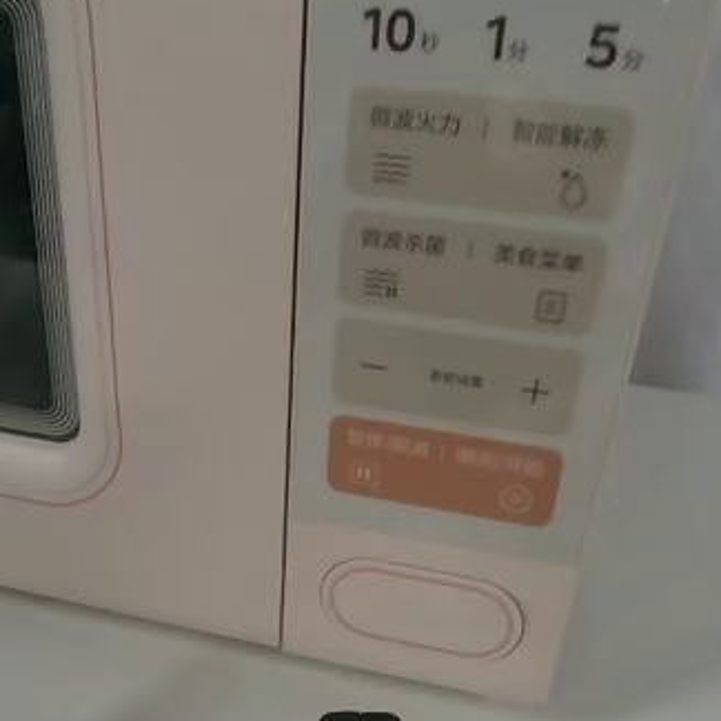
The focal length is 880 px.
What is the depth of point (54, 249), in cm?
22.7
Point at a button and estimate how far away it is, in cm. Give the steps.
Pixel: (422, 611)
Edges: (321, 588), (522, 628)
Apparent size = sqrt((522 - 321)**2 + (628 - 588)**2) = 205 px
Physical size ~ 5.7 cm
Depth = focal length * physical size / apparent size = 880 * 5.7 / 205 = 24.5 cm
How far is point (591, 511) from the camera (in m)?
0.22
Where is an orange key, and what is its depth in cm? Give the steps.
Pixel: (444, 469)
Edges: (329, 451), (558, 490)
Apparent size = sqrt((558 - 329)**2 + (490 - 451)**2) = 232 px
Physical size ~ 5.9 cm
Depth = focal length * physical size / apparent size = 880 * 5.9 / 232 = 22.4 cm
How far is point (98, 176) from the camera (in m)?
0.21
